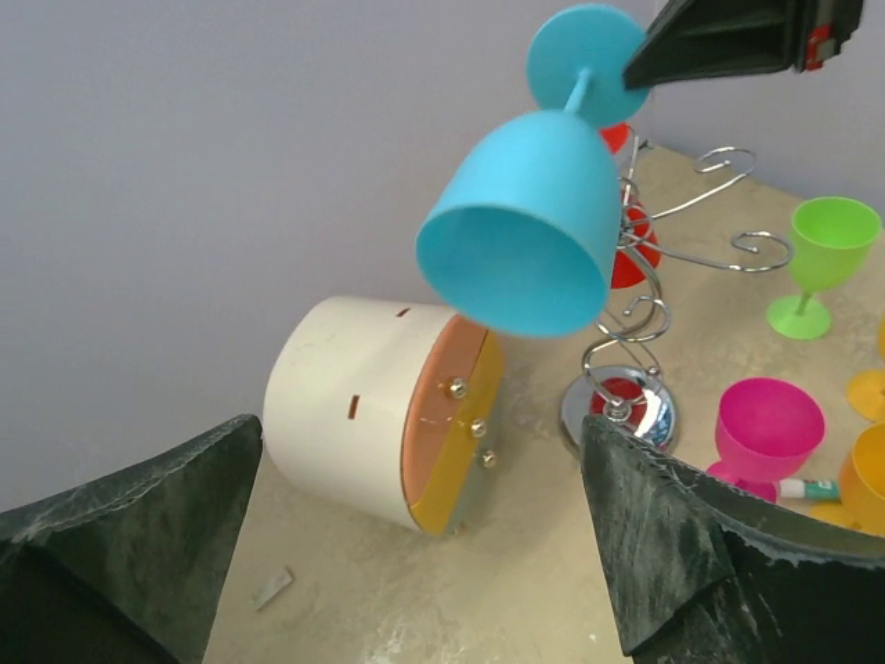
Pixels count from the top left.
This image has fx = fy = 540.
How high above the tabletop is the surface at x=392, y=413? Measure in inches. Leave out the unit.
9.6
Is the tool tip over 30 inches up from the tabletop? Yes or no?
no
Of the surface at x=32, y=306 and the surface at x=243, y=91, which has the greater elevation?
surface at x=243, y=91
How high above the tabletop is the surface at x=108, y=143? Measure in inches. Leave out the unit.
17.5
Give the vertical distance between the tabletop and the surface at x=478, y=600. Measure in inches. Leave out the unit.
0.0
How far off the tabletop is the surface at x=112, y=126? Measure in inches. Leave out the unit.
17.9
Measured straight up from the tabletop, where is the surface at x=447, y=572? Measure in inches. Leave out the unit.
0.0
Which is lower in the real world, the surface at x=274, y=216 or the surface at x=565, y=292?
surface at x=274, y=216
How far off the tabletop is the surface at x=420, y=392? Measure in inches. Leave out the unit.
9.8
